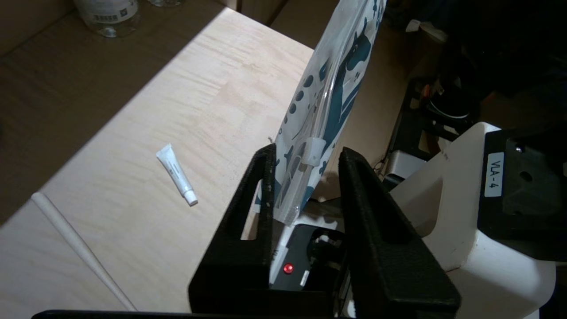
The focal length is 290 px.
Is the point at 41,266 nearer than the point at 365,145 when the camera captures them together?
Yes

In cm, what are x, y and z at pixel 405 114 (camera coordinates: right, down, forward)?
(22.9, -9.2, 54.0)

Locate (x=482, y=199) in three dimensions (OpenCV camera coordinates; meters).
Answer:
(0.141, 0.025, 0.202)

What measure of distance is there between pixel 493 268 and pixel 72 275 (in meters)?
0.329

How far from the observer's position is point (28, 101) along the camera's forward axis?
32.2 cm

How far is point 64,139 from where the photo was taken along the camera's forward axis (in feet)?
1.000

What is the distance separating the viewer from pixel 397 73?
4.882 feet

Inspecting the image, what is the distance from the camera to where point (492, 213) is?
0.190 metres

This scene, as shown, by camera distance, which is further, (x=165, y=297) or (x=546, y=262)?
(x=165, y=297)

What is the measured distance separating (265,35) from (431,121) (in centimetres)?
34.4

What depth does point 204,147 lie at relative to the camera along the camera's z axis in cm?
32.7

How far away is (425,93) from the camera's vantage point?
54.4 cm

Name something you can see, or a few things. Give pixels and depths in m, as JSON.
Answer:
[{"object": "tube", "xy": [177, 175], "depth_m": 0.302}]

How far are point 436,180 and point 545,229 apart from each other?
0.123m

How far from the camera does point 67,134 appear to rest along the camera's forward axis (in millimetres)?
309

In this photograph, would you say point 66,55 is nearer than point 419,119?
Yes

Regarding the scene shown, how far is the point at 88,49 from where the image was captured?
1.171 feet

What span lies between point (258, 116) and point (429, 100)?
0.355 m
